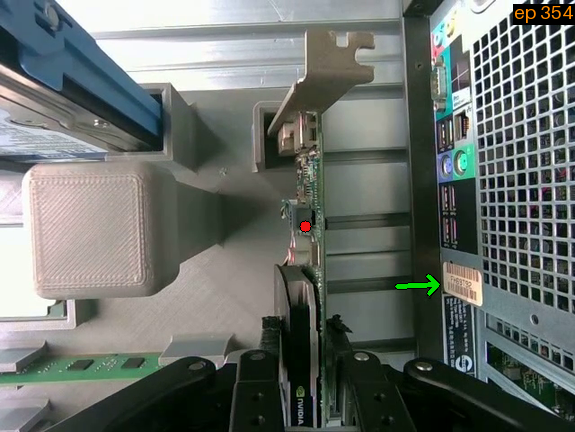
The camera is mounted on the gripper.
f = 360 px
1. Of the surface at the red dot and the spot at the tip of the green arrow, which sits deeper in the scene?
the spot at the tip of the green arrow
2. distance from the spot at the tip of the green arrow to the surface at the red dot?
about 103 millimeters
